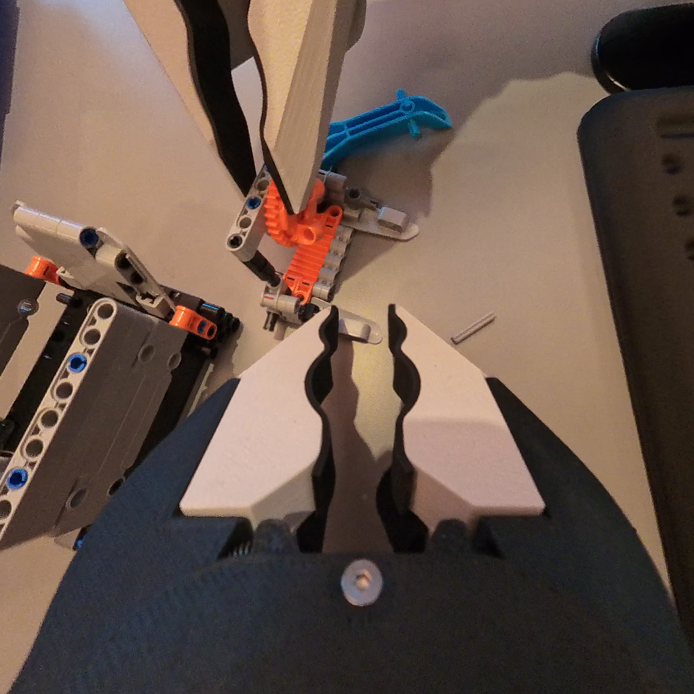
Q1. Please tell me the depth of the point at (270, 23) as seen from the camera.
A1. Approximately 0.083 m

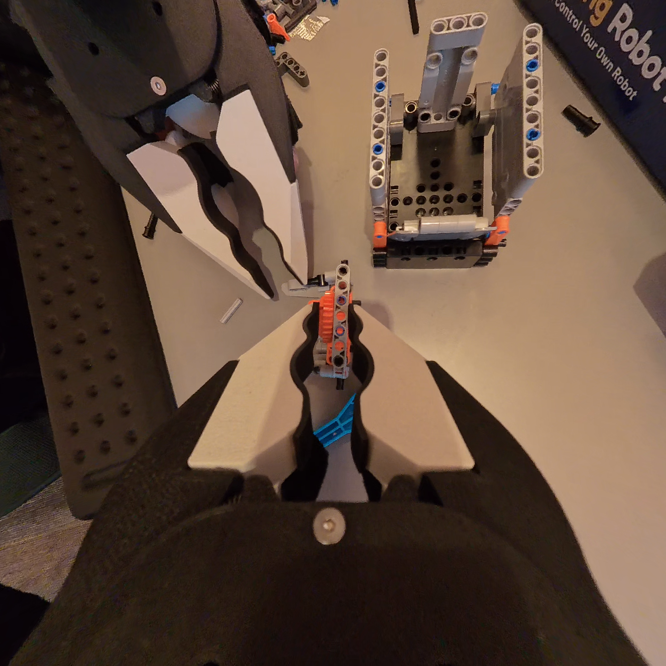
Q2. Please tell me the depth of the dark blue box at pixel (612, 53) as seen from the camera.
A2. Approximately 0.160 m

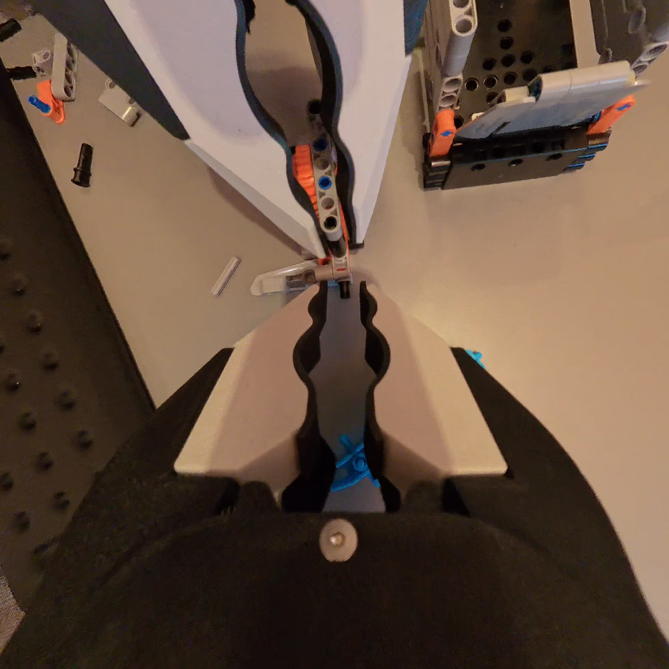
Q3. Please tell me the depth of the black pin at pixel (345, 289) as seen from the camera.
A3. Approximately 0.159 m

